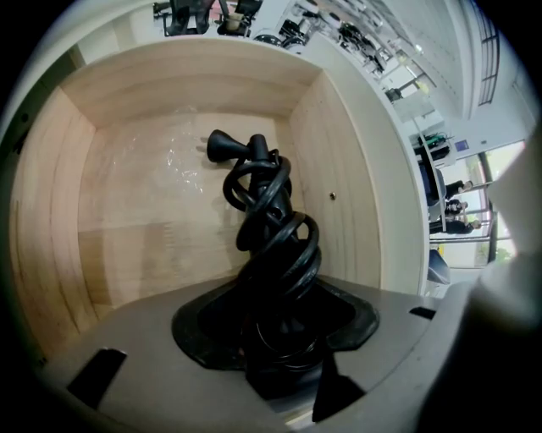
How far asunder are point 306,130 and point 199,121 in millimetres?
109

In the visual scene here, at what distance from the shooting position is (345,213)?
3.64 inches

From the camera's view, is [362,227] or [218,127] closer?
[362,227]

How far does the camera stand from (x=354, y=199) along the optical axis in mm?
84

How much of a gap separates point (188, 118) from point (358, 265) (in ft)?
0.660

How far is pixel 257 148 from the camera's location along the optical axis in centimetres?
8.2

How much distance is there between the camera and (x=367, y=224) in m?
0.076

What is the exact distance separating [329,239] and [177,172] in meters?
0.144

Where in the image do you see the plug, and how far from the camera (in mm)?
[223, 145], 93 mm

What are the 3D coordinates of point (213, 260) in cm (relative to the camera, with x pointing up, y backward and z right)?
(-3.6, -9.4, -4.8)

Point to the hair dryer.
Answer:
(273, 329)

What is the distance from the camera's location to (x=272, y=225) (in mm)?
75

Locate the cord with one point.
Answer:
[271,228]

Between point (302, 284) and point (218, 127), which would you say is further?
point (218, 127)

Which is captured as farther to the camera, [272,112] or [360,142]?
[272,112]

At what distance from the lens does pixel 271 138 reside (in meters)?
0.129

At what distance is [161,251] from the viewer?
79 mm

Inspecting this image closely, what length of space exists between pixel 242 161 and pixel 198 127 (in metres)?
0.065

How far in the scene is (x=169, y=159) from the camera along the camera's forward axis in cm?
8.7

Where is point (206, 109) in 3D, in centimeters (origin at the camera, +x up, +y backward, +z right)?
(11.2, -10.2, -7.0)
